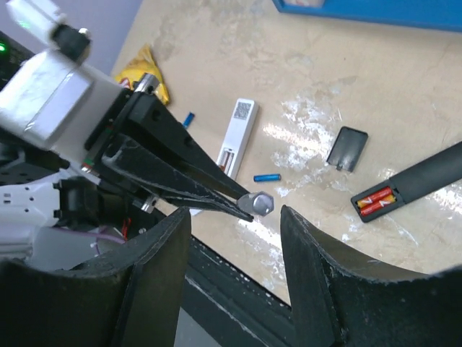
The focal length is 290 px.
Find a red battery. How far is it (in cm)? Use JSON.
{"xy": [385, 191], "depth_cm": 35.6}
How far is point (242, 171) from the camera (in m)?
0.476
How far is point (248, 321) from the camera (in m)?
0.420
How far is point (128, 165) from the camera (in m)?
0.178
